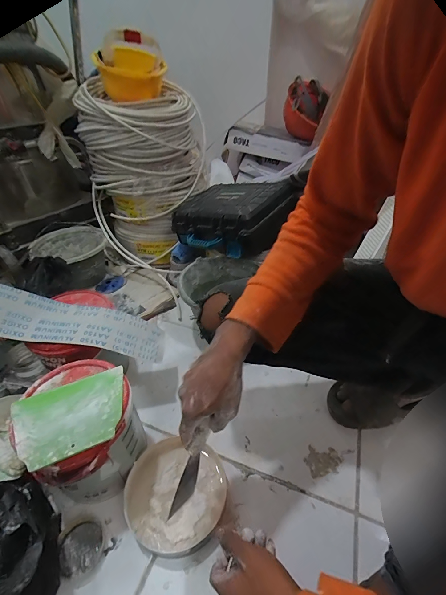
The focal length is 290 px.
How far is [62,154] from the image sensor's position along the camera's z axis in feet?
3.29

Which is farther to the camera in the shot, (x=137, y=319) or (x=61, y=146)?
(x=61, y=146)

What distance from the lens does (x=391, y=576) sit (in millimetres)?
374

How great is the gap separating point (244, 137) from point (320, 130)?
0.34m

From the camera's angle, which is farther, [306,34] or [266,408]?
[306,34]

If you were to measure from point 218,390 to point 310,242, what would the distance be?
22.3cm

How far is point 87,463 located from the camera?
41.6cm

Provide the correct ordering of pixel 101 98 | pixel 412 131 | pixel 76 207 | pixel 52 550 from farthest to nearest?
pixel 76 207 → pixel 101 98 → pixel 52 550 → pixel 412 131

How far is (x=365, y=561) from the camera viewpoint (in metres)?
0.46

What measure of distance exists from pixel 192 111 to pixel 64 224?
0.60 meters

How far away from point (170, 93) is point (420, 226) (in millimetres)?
1001

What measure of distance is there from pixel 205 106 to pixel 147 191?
41.8 cm

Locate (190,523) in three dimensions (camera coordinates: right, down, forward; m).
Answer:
(-0.054, 0.379, 0.480)

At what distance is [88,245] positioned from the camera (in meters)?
1.06

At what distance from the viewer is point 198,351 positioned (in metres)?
0.81

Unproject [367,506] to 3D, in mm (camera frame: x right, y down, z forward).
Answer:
(259, 375, 512)

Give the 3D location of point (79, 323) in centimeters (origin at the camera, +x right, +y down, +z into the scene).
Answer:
(-29.7, 5.5, 59.3)

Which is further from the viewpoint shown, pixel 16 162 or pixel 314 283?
pixel 16 162

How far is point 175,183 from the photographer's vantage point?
0.96 m

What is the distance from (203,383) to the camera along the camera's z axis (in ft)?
1.16

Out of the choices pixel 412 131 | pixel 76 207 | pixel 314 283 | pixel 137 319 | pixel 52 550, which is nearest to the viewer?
pixel 412 131

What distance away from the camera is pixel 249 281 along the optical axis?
0.40 m

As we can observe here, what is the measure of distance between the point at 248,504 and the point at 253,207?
26.32 inches
